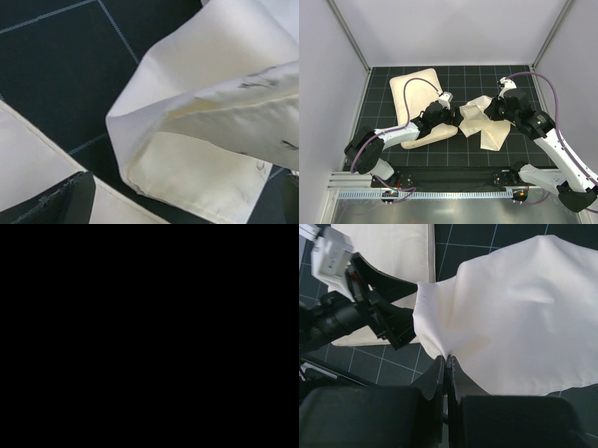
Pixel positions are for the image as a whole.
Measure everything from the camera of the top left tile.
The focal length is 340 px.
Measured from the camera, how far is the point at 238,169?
267mm

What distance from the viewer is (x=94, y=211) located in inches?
7.21

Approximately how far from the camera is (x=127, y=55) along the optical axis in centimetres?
29.7

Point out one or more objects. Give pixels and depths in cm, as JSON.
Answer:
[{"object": "pillowcase", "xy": [203, 183], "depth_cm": 25.9}]

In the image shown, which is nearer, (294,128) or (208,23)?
(294,128)

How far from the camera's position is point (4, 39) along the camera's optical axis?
0.906 ft

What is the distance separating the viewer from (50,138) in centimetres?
26.0

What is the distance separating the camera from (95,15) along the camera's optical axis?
0.990ft

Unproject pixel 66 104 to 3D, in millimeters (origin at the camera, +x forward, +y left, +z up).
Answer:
(270, 63, 5)

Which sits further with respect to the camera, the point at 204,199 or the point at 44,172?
the point at 204,199

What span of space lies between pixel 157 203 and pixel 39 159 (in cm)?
10.9

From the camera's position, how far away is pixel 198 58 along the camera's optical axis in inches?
8.94

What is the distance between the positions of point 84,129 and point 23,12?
106 mm

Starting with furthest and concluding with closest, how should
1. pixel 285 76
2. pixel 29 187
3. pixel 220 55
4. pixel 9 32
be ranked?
pixel 9 32
pixel 220 55
pixel 29 187
pixel 285 76

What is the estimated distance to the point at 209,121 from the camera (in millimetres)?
134

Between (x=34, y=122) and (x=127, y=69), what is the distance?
0.281 ft

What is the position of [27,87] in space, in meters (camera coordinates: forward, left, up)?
(0.268, 0.091, 0.018)

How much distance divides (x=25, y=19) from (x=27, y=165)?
147mm
